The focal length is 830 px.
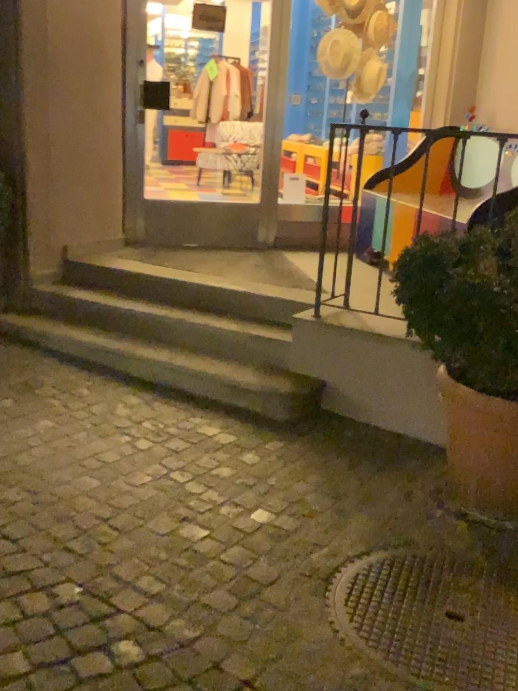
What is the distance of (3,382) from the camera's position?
3.75m

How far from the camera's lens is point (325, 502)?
116 inches

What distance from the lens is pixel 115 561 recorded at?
97.6 inches

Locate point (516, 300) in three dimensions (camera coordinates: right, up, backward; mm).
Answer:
(789, 138, -2557)

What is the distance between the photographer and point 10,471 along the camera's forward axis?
296 cm

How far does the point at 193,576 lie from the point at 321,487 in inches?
30.4

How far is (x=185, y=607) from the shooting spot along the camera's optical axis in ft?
7.54

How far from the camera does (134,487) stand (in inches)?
115

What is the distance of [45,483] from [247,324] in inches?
63.4

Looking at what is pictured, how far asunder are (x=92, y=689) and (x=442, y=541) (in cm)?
130

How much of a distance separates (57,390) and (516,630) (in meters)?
2.22

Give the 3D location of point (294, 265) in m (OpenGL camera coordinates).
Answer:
(0.21, 0.48, -4.97)

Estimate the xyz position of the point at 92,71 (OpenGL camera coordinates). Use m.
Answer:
(-0.95, 1.57, -4.72)

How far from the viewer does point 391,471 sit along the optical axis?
10.7 ft

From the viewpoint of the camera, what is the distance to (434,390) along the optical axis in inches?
115

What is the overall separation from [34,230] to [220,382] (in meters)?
1.62

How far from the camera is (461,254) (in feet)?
9.04
